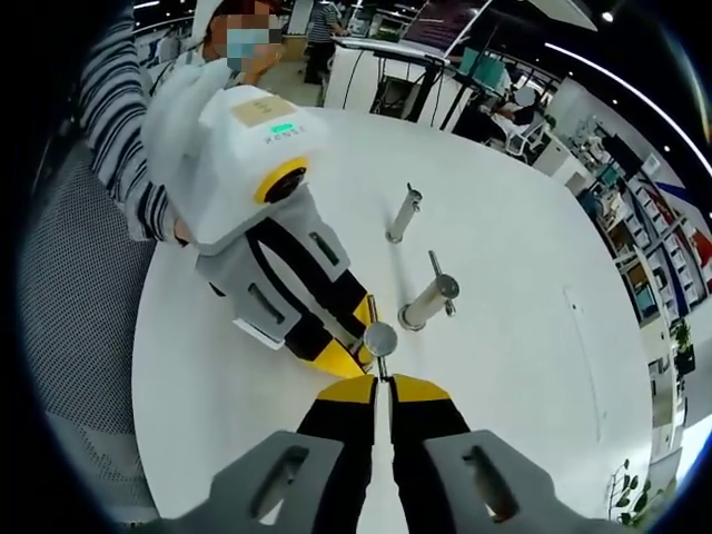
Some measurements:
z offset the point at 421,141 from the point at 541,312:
15.3 cm
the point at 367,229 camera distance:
24.6 cm
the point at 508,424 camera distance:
16.7 cm
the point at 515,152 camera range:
181.6 cm
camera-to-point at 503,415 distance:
17.1 cm
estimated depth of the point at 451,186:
34.2 cm
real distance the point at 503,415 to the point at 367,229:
24.0 cm
